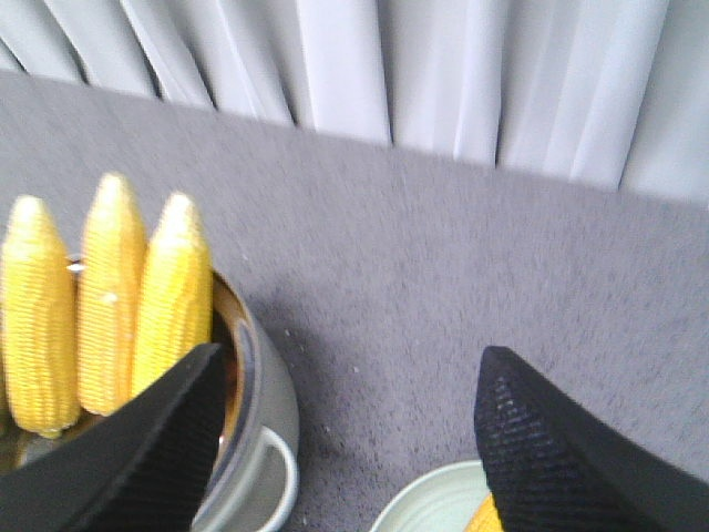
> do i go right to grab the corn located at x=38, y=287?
No
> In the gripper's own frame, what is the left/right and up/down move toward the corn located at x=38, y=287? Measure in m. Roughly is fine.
0.21 m to the left; 0.09 m down
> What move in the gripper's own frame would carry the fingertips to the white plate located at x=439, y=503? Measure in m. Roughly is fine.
0.06 m to the right; 0.25 m down; 0.21 m forward
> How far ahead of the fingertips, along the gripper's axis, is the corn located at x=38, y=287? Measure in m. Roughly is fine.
0.24 m
